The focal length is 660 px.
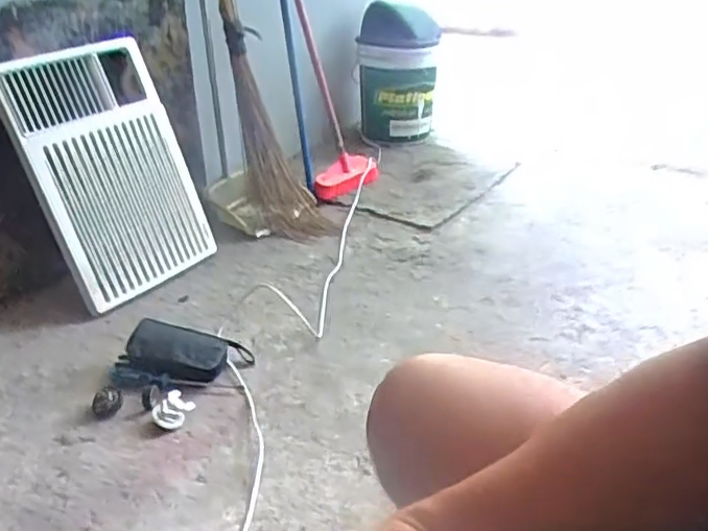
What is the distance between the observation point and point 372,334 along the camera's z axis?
4.710 feet

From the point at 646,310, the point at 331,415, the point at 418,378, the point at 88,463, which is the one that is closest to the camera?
the point at 418,378

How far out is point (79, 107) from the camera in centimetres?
146.8

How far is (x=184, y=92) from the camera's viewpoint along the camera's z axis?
170.3 centimetres

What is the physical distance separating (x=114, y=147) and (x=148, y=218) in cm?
18.8

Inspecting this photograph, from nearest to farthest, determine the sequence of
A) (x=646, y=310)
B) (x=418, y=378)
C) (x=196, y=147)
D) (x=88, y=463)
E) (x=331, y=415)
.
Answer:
(x=418, y=378) < (x=88, y=463) < (x=331, y=415) < (x=646, y=310) < (x=196, y=147)

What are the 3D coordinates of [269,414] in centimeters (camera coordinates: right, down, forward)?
(-15.4, 27.2, 120.3)

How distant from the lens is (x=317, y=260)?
5.624ft

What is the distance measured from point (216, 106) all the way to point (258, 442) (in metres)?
1.005

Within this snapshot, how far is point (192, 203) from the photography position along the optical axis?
167.3cm

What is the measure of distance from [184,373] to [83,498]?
0.291 metres

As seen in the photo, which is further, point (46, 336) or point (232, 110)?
point (232, 110)

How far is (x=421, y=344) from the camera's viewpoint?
4.673 feet

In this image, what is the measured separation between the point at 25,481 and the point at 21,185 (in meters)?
0.621

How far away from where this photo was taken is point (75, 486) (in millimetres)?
1057

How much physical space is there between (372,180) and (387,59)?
466mm

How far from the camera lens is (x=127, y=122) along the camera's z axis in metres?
1.513

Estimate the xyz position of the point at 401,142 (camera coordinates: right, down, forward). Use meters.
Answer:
(0.174, -0.454, 2.443)

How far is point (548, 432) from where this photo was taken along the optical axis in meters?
0.435

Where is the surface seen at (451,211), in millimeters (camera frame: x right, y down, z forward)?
(292, -163, 1990)

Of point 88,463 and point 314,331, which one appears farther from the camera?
point 314,331

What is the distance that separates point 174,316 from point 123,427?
0.371 m
